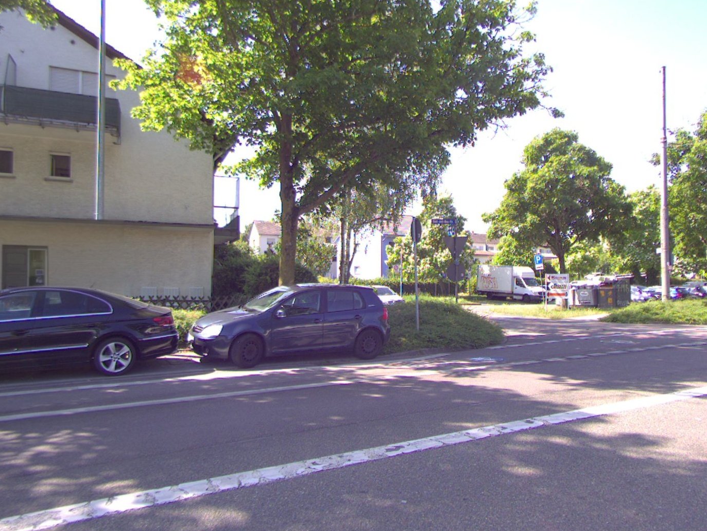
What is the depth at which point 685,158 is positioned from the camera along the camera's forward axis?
22.4m

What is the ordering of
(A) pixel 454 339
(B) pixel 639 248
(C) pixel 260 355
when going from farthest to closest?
1. (B) pixel 639 248
2. (A) pixel 454 339
3. (C) pixel 260 355

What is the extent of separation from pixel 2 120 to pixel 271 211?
28.0ft

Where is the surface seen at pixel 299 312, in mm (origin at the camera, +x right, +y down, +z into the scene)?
(-1047, 880, 9922)

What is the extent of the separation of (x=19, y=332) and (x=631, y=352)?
1095cm

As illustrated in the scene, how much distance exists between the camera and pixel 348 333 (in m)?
10.3

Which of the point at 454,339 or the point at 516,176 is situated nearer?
the point at 454,339

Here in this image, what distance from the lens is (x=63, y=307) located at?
8094mm

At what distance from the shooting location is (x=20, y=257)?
642 inches

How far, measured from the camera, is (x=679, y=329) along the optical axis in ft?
49.9

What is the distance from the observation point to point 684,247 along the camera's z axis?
3325 cm

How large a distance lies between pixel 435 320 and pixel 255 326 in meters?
5.26

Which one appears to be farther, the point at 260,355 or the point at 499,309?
the point at 499,309

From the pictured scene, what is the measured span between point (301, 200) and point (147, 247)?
7.32m

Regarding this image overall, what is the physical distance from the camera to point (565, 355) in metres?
9.78

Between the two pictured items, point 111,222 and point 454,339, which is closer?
point 454,339

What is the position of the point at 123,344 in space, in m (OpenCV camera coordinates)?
(-3.81, 1.25, 8.43)

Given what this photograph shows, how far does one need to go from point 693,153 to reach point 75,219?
25.3m

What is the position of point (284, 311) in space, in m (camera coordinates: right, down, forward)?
(-1.31, 0.84, 9.63)

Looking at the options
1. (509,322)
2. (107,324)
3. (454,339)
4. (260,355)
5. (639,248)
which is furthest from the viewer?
(639,248)

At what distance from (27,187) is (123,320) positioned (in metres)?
10.8

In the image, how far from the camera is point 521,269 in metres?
44.8

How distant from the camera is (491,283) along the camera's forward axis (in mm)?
47206
